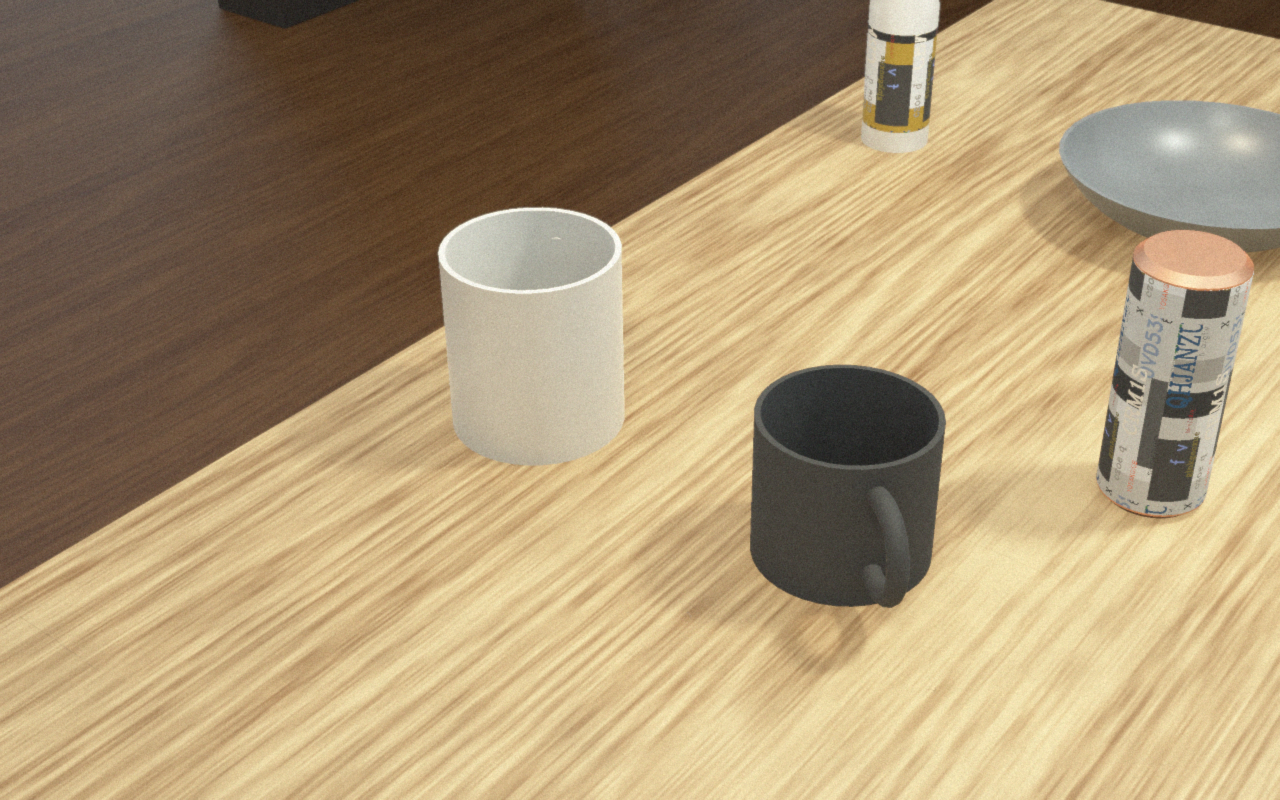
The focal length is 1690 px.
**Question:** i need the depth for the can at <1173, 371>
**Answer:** 0.773 m

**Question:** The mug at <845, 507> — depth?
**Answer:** 0.739 m

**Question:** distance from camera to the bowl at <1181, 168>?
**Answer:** 1.134 m

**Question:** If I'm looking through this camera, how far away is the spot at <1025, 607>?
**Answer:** 0.767 m

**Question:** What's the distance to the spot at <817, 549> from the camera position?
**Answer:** 0.755 m

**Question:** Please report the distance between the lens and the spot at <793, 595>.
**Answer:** 0.775 m

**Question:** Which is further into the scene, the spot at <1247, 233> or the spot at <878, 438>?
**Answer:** The spot at <1247, 233>

